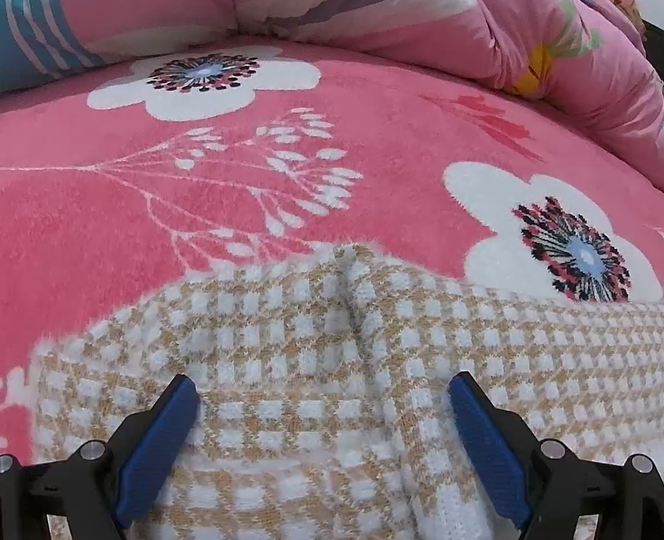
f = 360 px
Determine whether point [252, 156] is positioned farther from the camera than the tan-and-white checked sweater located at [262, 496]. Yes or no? Yes
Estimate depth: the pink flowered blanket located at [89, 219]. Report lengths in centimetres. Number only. 17.3
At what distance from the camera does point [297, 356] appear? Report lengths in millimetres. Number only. 121
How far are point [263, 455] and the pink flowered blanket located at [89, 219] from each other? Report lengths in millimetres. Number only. 169
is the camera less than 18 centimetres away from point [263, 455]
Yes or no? Yes
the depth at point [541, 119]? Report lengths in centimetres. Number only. 42.7
